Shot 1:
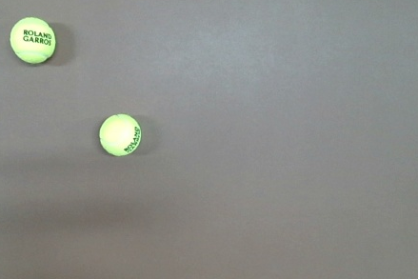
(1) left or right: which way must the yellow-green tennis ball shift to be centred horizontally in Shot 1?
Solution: right
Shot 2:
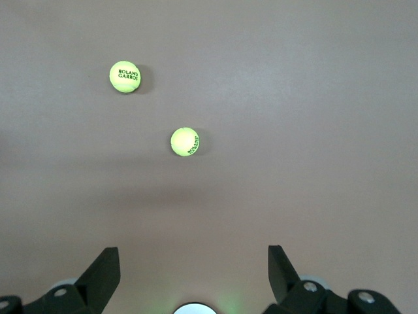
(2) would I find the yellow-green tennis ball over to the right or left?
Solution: left
